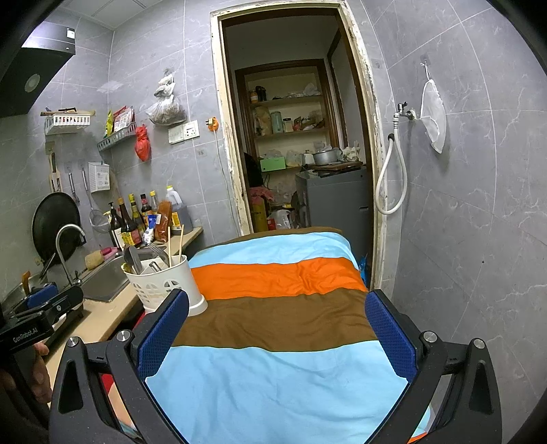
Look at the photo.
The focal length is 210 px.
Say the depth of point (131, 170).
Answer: That's 97.1 centimetres.
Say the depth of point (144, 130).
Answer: That's 85.6 centimetres.
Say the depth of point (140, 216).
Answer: That's 97.3 centimetres.
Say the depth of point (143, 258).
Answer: That's 84.7 centimetres.
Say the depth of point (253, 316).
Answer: That's 40.1 centimetres.
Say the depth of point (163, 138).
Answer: That's 91.0 centimetres.
